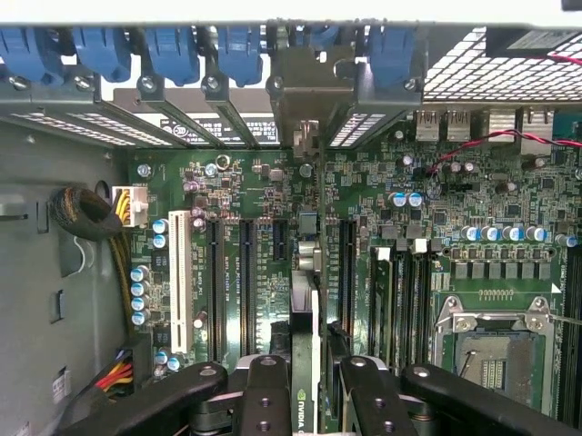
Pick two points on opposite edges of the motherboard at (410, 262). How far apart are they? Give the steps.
Physical span ≈ 27.6 cm
Edge pixels: (131, 234), (567, 278)
Span in pixels = √((567 − 131)² + (278 − 234)²) = 438 px
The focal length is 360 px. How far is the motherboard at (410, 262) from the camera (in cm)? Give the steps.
Depth = focal length × physical span ÷ span in pixels = 360 × 27.6 ÷ 438 = 22.7 cm
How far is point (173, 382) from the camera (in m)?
0.092
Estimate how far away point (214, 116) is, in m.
0.140
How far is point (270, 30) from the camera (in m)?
0.103
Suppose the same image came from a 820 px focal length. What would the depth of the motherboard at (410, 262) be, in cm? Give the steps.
Depth = focal length × physical span ÷ span in pixels = 820 × 27.6 ÷ 438 = 51.7 cm
